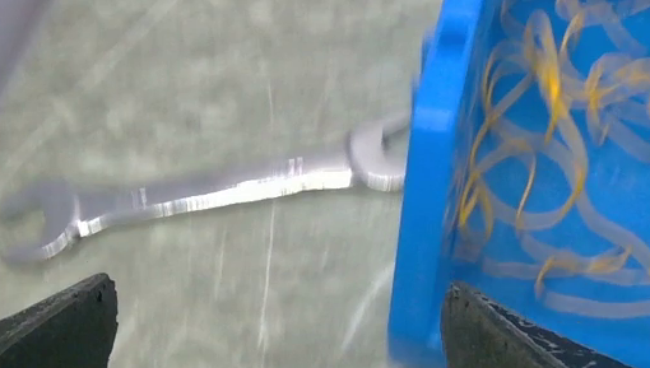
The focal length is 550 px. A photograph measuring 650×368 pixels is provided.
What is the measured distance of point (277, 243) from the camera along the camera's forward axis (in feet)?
0.830

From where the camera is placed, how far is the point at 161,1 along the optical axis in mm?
375

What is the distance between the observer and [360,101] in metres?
0.299

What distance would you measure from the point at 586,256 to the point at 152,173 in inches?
8.27

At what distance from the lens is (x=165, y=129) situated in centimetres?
30.6

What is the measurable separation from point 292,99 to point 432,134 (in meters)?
0.175

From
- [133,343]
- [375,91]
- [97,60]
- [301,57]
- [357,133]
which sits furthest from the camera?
[97,60]

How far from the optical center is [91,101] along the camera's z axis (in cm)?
32.7

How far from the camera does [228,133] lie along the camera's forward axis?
0.297 meters

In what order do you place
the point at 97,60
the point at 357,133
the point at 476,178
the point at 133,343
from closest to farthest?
1. the point at 133,343
2. the point at 476,178
3. the point at 357,133
4. the point at 97,60

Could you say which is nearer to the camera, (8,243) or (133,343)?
(133,343)

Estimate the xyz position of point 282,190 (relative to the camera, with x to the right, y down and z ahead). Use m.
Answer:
(-0.021, 0.003, 0.268)

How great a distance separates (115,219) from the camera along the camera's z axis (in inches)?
10.60

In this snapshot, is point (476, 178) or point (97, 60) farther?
point (97, 60)

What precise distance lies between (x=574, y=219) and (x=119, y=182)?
22.1 centimetres

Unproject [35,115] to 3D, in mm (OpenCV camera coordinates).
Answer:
(-175, -42, 327)

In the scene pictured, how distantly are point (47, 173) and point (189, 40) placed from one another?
0.390ft

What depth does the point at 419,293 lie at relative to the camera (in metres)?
0.158

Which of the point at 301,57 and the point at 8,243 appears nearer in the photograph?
the point at 8,243

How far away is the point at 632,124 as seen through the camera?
263mm

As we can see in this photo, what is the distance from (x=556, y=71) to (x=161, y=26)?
23.9 cm

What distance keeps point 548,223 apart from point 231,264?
140mm

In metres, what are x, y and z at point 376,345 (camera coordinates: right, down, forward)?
(0.021, 0.065, 0.219)
